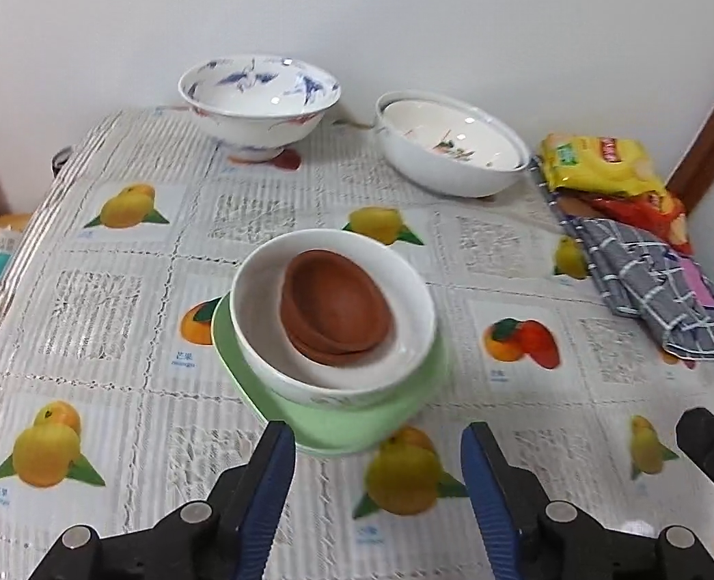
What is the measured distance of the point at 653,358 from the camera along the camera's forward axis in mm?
382

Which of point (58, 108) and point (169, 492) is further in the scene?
point (58, 108)

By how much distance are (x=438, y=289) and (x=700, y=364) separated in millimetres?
376

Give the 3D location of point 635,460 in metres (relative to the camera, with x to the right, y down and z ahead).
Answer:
(0.248, 0.147, 0.292)

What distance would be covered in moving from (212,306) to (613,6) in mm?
644

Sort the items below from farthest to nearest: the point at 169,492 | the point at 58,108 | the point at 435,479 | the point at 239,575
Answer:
the point at 58,108, the point at 435,479, the point at 169,492, the point at 239,575

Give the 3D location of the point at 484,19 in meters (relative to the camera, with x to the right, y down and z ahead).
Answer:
(0.160, -0.362, 0.454)

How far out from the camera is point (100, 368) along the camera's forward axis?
25.4 cm

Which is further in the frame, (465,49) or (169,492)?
(465,49)

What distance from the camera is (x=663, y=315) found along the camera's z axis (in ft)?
1.15

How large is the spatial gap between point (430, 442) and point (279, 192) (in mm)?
279

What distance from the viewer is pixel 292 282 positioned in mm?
242

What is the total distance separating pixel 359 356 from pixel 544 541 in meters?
0.18

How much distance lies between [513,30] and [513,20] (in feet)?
0.05

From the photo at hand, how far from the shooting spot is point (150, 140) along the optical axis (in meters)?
0.44

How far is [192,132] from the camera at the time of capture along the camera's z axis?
46.3 cm

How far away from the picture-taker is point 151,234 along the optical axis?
1.127 ft

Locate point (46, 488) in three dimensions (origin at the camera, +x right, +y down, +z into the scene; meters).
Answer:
(-0.199, 0.118, 0.189)

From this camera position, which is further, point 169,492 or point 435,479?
point 435,479

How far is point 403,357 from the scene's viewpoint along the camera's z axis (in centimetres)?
25.2

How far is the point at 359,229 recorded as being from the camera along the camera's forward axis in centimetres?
38.9

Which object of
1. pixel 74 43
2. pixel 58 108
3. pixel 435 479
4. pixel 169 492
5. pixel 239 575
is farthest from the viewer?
pixel 58 108

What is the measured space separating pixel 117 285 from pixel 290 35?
0.37 m
